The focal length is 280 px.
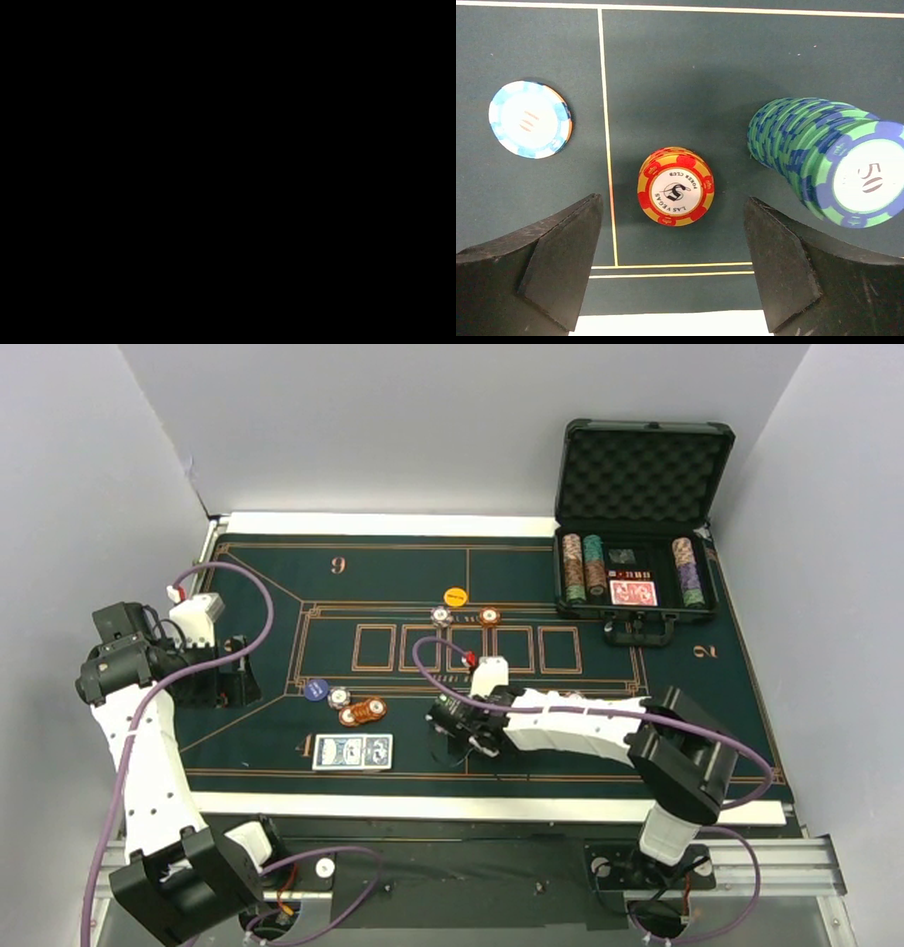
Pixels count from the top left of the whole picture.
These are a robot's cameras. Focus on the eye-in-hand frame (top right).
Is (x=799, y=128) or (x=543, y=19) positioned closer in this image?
(x=799, y=128)

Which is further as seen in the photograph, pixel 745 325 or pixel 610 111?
pixel 745 325

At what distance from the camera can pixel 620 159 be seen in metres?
0.16

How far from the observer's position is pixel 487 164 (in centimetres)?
15.3

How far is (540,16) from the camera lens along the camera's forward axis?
0.13m

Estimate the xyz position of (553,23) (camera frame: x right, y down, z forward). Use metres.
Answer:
(-0.061, -0.071, 0.134)

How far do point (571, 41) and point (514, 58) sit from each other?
0.100 ft

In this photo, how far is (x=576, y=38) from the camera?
0.14 meters

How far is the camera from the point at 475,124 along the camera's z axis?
14.6 cm

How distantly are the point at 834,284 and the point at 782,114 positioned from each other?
0.250 ft

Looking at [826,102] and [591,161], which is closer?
[826,102]

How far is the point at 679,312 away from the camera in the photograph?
0.19 meters

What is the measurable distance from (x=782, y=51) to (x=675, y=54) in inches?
2.24

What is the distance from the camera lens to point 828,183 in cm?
9.4

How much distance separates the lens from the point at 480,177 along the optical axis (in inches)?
6.12

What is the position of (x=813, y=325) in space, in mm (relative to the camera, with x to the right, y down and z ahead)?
(38, 44, 76)

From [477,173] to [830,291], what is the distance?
177 mm
